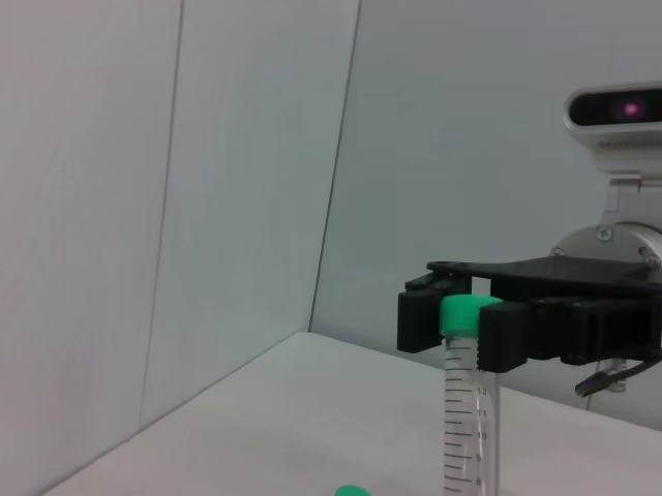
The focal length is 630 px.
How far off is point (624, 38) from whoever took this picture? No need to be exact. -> 76 cm.
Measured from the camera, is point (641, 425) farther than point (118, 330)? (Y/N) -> Y.
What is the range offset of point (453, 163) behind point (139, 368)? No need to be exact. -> 29 cm.
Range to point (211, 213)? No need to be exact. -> 60 cm.
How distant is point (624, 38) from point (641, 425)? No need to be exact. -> 48 cm.
